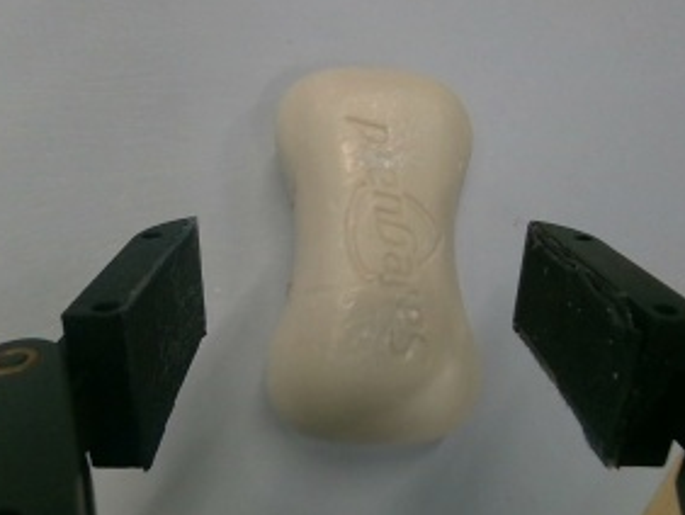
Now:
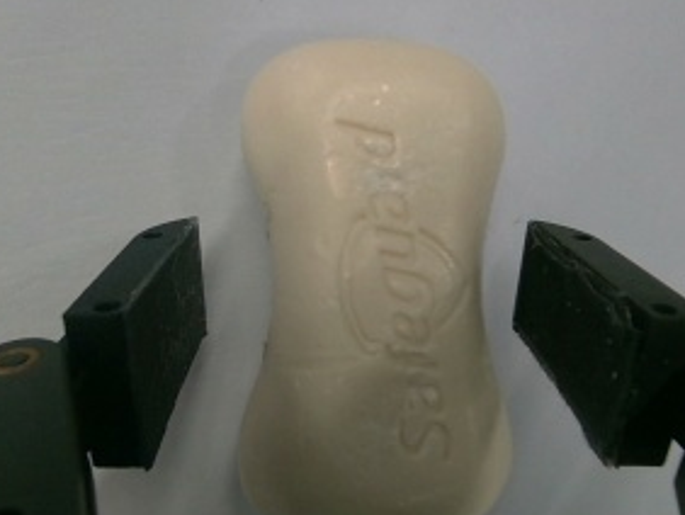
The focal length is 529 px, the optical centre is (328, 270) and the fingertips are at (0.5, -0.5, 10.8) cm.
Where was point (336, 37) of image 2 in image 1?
[346, 70]
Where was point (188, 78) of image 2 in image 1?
[233, 98]
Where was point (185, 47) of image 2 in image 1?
[232, 75]
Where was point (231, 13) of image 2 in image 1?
[268, 51]
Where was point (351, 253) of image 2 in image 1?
[355, 210]
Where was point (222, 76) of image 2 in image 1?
[259, 96]
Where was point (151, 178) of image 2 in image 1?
[202, 172]
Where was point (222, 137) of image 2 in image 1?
[258, 141]
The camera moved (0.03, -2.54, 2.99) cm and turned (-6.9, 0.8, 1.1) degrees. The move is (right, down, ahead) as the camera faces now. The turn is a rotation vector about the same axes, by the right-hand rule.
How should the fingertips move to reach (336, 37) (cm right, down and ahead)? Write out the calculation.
In image 1: (346, 70)
Lens distortion: small
With the camera's turn undone = (346, 70) rotated by (6.9, -0.8, -1.1) degrees = (335, -7)
Disparity in y = -7 - 37 = -44 px
Pixels from centre = -7 - 270 = -277 px
Depth = (focal length × move down - pixels from centre × move ahead) / disparity = (529 × (-2.54) - (-277) × 2.99) / (-44) = (-1343.66 - (-828.23)) / (-44) = -515.43 / (-44) = 11.7 cm
Right of the camera = (x - centre x) × depth / focal length = (336 - 328) × 11.7 / 529 = 0.2 cm
Down from the camera = (y - centre y) × depth / focal length = (37 - 270) × 11.7 / 529 = -5.2 cm
From the fingertips = (right, down, depth) - fingertips = (0.2, -5.2, 11.7) - (0.5, -0.5, 10.8) = (-0.3, -4.7, 0.9) cm
Between the fingers? no
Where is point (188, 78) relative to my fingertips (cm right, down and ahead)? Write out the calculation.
In image 1: (233, 98)
Lens distortion: small
With the camera's turn undone = (233, 98) rotated by (6.9, -0.8, -1.1) degrees = (216, 26)
Disparity in y = 26 - 78 = -52 px
Pixels from centre = 26 - 270 = -244 px
Depth = (focal length × move down - pixels from centre × move ahead) / disparity = (529 × (-2.54) - (-244) × 2.99) / (-52) = (-1343.66 - (-729.56)) / (-52) = -614.1 / (-52) = 11.8 cm
Right of the camera = (x - centre x) × depth / focal length = (188 - 328) × 11.8 / 529 = -3.1 cm
Down from the camera = (y - centre y) × depth / focal length = (78 - 270) × 11.8 / 529 = -4.3 cm
From the fingertips = (right, down, depth) - fingertips = (-3.1, -4.3, 11.8) - (0.5, -0.5, 10.8) = (-3.6, -3.8, 1.0) cm
Between the fingers? no
